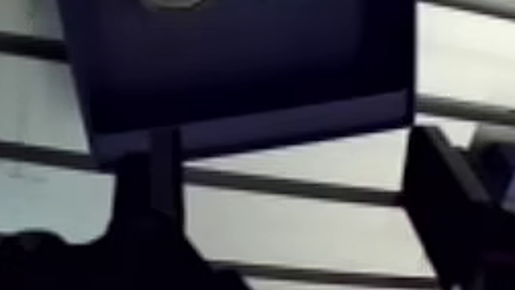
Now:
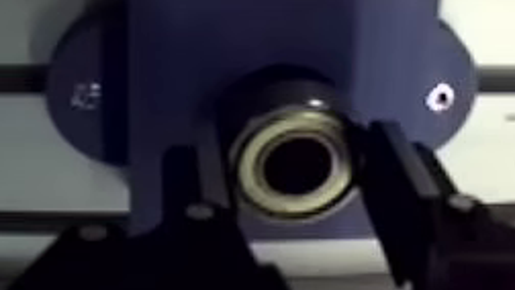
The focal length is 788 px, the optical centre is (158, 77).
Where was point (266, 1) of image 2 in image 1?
out of view
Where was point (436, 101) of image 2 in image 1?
out of view
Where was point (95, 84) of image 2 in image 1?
hidden
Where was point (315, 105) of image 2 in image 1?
out of view
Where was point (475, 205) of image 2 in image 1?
on the gripper
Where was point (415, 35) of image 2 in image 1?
out of view
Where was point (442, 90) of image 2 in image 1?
out of view
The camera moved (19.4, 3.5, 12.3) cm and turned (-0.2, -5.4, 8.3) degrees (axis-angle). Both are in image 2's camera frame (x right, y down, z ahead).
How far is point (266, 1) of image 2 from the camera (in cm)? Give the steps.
Same point in image 1: out of view, so can't triangulate
Depth by eye ≈ 17.8 cm
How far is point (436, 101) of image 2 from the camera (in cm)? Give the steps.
Same point in image 1: out of view, so can't triangulate
Depth by eye ≈ 21.0 cm
